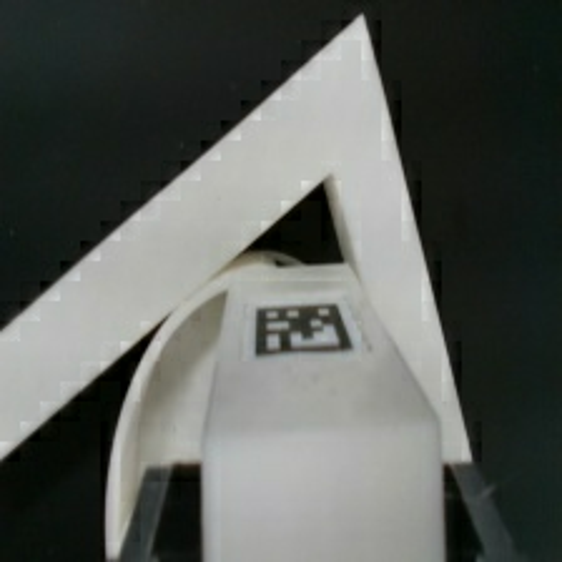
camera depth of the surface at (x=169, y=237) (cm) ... 12.3
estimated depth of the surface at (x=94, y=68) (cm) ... 14.4
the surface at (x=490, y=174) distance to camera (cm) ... 15.6
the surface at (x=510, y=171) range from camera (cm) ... 15.7
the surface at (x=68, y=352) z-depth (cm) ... 12.5
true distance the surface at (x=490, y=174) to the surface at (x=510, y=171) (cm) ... 0.8
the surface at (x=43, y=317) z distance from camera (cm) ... 12.3
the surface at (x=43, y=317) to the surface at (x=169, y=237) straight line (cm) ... 4.1
